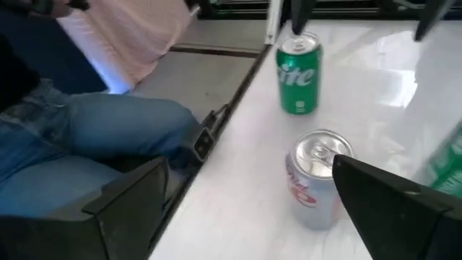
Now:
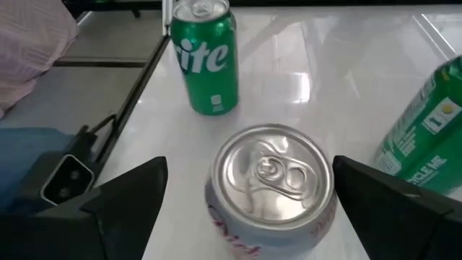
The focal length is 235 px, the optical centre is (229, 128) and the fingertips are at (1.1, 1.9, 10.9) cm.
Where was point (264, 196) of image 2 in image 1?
[315, 164]
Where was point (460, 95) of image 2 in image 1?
out of view
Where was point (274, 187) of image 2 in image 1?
[321, 161]
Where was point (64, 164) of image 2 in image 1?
[203, 132]
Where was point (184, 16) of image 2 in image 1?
[286, 48]
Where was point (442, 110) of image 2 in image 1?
out of view
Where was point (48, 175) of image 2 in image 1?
[196, 137]
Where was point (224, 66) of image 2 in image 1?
[309, 83]
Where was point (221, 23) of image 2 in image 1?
[311, 55]
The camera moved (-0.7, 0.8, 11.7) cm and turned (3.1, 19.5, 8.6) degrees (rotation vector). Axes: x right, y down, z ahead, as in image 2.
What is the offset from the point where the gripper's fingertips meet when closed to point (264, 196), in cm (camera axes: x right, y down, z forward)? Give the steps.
In image 1: (315, 164)
Lens distortion: small
Without the rotation = (315, 164) rotated by (-3.1, -19.5, -8.6) degrees = (237, 168)
Disparity in y = 168 − 196 = -28 px
Pixels from centre = 168 − 128 = 40 px
Depth = (focal length × move down − pixels from centre × move ahead) ÷ disparity = (235 × 0.8 − 40 × 11.7) ÷ (-28) = (188 − 468) ÷ (-28) = -280 ÷ (-28) = 10.0 cm
Right of the camera = (x − centre x) × depth ÷ focal length = (264 − 229) × 10.0 ÷ 235 = 1.5 cm
Down from the camera = (y − centre y) × depth ÷ focal length = (196 − 128) × 10.0 ÷ 235 = 2.9 cm
From the fingertips = (right, down, depth) − fingertips = (1.5, 2.9, 10.0) − (1.1, 1.9, 10.9) = (0.4, 1.0, -0.9) cm
Between the fingers? yes
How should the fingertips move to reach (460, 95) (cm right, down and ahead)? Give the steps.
In image 1: out of view, so can't triangulate
Depth by eye ≈ 14.0 cm
Right of the camera ≈ 13.9 cm
Down from the camera ≈ -1.9 cm
From the fingertips = (right, down, depth) − fingertips = (13.9, -1.9, 14.0) − (1.1, 1.9, 10.9) = (12.8, -3.8, 3.1) cm
Between the fingers? no
